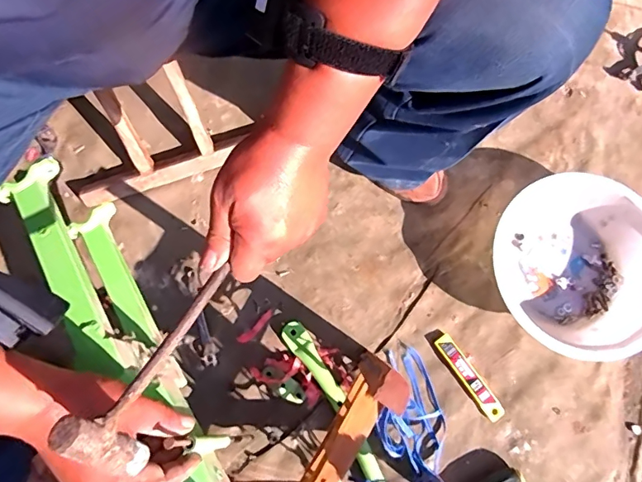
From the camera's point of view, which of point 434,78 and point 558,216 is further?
point 558,216

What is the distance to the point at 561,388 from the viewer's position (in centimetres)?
68.2

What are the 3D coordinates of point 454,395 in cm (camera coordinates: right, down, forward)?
(19.2, 22.0, 67.9)

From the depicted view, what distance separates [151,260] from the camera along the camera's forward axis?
2.388 ft

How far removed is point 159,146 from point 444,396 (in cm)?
59.4

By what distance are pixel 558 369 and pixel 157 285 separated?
1.995 feet

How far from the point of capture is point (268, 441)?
67.9 cm

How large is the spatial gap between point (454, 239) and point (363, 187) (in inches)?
6.38

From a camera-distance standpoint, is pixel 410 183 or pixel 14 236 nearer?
pixel 14 236

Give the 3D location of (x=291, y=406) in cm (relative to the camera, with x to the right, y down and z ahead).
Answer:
(-4.3, 23.7, 68.2)

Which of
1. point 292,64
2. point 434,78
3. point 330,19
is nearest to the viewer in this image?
point 330,19

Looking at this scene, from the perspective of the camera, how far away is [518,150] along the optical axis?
747mm

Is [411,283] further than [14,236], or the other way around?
[411,283]

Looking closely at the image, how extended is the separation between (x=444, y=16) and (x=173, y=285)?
559 millimetres

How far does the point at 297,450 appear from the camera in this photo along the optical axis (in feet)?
2.210

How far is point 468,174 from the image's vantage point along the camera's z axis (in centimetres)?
72.8

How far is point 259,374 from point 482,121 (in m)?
0.474

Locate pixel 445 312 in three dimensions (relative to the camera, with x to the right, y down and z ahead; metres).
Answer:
(0.187, 0.107, 0.705)

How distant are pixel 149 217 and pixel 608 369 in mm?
725

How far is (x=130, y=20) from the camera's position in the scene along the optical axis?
0.925 feet

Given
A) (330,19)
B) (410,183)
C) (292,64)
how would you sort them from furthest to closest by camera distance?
(410,183) > (292,64) > (330,19)

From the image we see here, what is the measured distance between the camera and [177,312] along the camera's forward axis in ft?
2.326

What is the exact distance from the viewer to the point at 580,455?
673 millimetres
